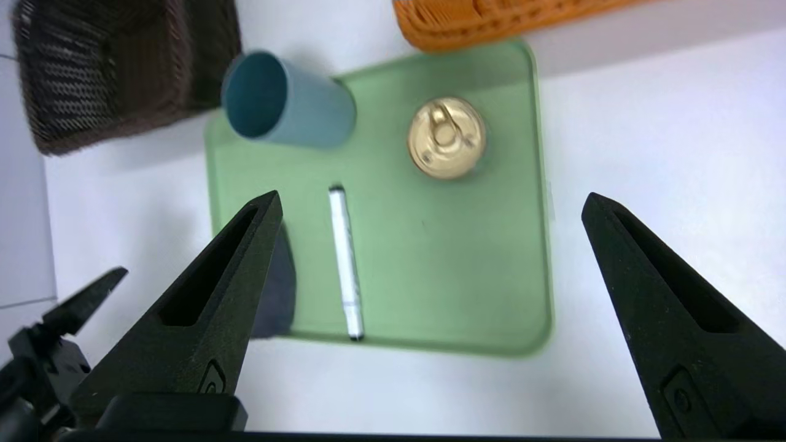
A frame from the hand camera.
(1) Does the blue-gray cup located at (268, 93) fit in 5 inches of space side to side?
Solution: Yes.
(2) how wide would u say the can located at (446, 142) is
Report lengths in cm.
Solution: It measures about 6.4 centimetres.
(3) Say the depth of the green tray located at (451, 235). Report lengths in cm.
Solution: 35.9 centimetres or so.
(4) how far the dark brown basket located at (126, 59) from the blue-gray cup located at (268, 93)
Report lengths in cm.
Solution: About 33.8 centimetres apart.
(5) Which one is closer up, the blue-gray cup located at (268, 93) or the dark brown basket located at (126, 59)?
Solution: It looks like the blue-gray cup is nearer.
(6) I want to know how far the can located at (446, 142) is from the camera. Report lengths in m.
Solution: Roughly 0.321 metres from the viewpoint.
